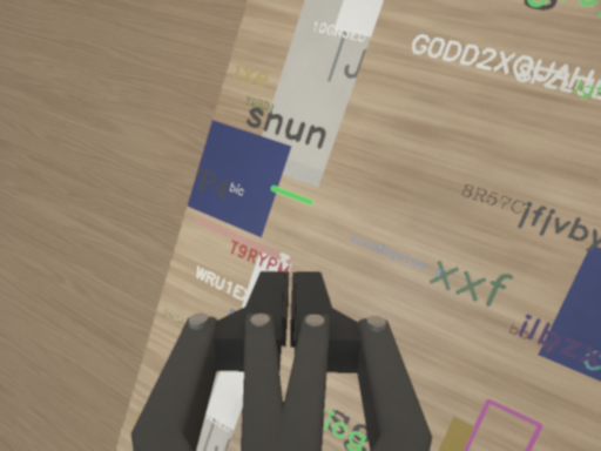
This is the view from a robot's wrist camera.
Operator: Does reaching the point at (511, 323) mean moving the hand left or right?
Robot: Right
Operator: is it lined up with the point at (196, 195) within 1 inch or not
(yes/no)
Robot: No
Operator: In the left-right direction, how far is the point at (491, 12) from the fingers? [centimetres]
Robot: Right 7.4 centimetres
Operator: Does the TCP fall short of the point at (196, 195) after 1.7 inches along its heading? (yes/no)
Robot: Yes
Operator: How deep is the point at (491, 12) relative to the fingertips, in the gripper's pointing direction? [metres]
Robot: 0.046 metres
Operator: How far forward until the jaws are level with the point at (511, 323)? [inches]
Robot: 0.3 inches
